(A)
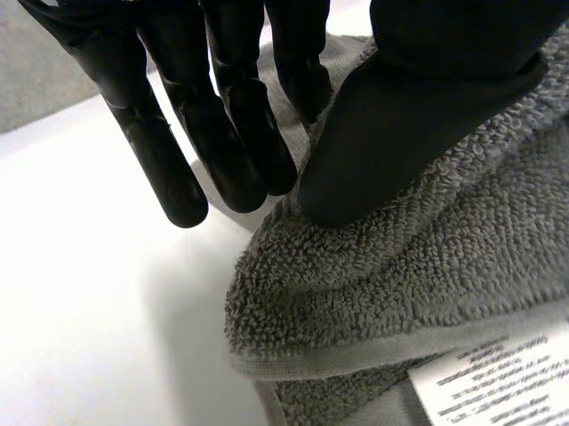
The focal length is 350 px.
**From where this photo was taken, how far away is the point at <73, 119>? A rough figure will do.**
58 centimetres.

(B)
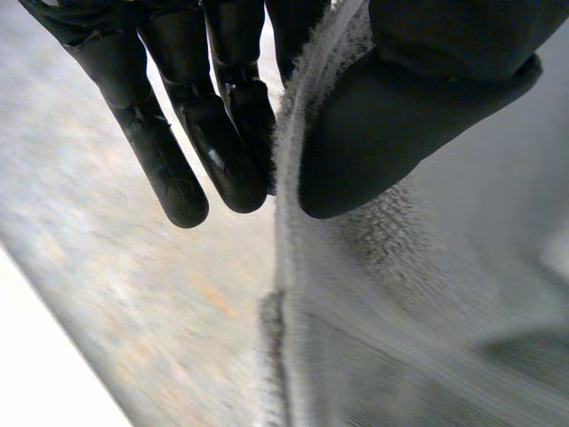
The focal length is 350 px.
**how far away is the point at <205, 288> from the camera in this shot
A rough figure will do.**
60 centimetres.

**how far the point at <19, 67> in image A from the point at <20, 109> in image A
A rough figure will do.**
7 centimetres.

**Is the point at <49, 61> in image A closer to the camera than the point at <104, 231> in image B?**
Yes.

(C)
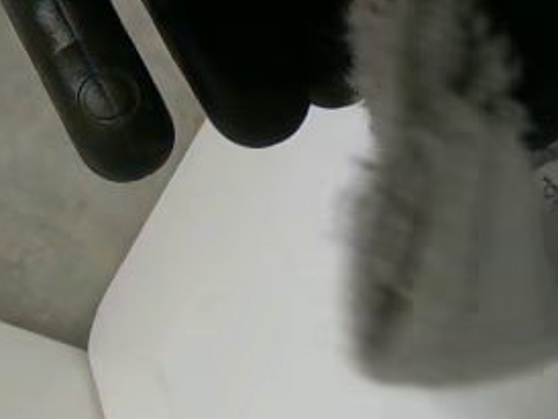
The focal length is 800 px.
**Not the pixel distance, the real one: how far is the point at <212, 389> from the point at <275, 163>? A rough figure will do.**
16 centimetres.

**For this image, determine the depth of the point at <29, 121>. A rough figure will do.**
66 centimetres.

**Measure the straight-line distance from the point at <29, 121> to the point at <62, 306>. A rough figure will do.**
17 centimetres.

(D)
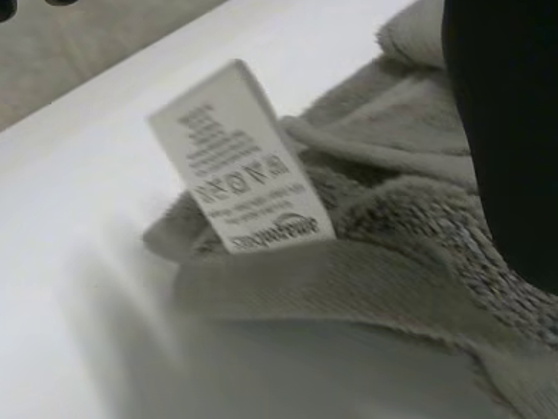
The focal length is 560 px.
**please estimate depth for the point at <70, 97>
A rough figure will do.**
59 centimetres.

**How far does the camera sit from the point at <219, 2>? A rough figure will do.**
67 centimetres.

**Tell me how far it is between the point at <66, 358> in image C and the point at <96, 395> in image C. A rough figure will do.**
5 centimetres.

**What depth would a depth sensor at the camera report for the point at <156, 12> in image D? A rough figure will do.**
63 centimetres.

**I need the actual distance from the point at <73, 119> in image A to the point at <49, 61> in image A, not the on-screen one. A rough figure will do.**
11 centimetres.

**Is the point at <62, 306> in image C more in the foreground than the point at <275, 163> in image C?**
No.

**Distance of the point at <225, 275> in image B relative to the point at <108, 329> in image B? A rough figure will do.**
23 centimetres.

